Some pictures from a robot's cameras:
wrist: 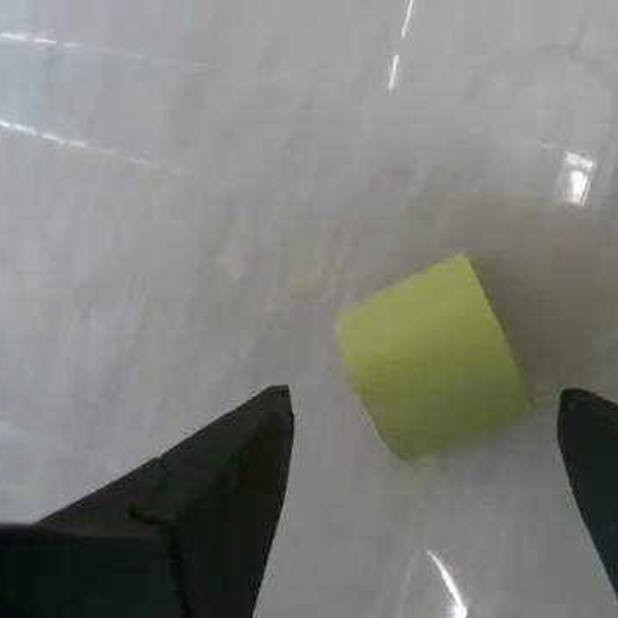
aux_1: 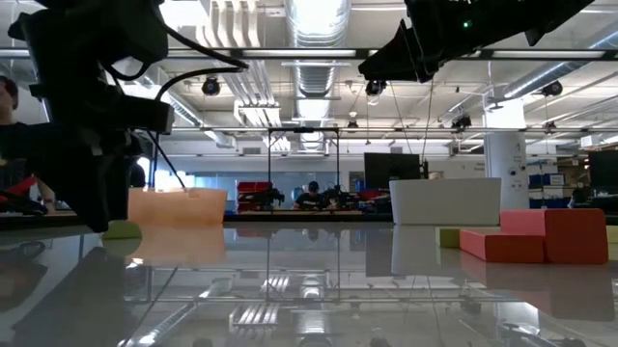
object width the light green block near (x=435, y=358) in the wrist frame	1.3 inches
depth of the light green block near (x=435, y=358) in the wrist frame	4.4 inches
